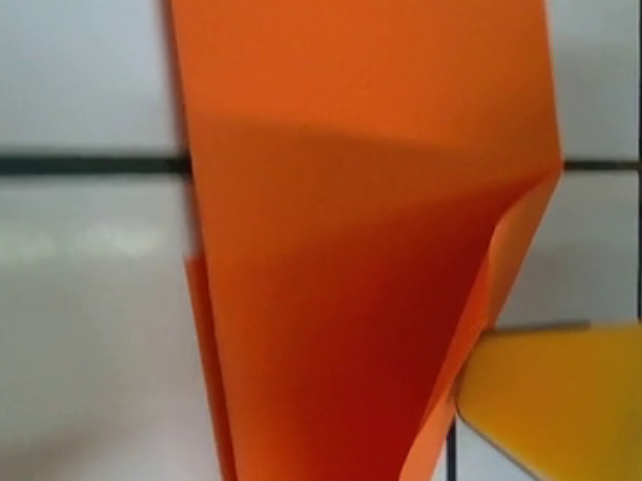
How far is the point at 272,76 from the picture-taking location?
0.123m

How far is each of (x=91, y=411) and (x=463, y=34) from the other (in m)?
0.109

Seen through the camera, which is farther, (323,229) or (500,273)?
(500,273)

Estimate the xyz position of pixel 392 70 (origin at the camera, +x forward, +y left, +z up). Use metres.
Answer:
(0.143, -0.014, 0.033)

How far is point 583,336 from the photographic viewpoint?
0.383 feet

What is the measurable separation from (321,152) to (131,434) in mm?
57

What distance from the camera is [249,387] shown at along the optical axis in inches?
4.73

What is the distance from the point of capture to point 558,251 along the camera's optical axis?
0.191m

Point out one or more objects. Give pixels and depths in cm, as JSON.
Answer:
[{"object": "paper", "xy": [347, 91], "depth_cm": 13.5}]

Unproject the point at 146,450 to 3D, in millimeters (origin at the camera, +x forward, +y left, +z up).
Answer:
(109, 26, -32)

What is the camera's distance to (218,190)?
11.6 centimetres

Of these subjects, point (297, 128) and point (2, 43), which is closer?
point (2, 43)

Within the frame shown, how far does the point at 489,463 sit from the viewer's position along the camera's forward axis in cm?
17.2

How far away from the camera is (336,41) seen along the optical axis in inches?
5.23

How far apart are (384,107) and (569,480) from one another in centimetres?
7.5

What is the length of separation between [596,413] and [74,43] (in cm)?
9.4

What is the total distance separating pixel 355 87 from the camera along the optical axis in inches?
5.37

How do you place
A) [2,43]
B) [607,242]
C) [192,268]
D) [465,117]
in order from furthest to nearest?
[607,242], [465,117], [192,268], [2,43]
